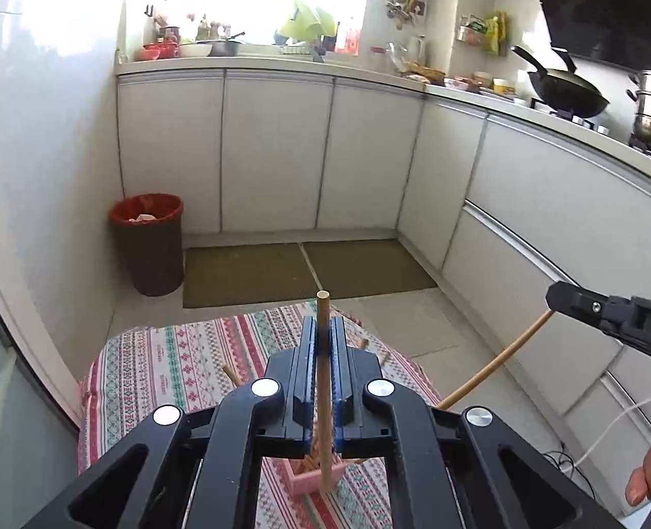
Along the camera's depth axis, how much farther is pixel x=366, y=125 than the pink holder at x=312, y=477?
About 86.2 cm.
Between pixel x=308, y=298 and the wooden chopstick at x=324, y=406, what's closest to the camera?
The wooden chopstick at x=324, y=406.
For pixel x=320, y=23 and the red-rimmed bin at x=147, y=242, which is farther from the camera?
Pixel x=320, y=23.
Pixel x=360, y=426 or pixel x=468, y=379, farther from camera?
Pixel x=468, y=379.
Which object, pixel x=180, y=92 or pixel x=299, y=102, has more distance to the camera?
Pixel x=299, y=102.
Measure the wooden chopstick at x=324, y=406 to pixel x=360, y=426, straight line.
About 6.2 cm.
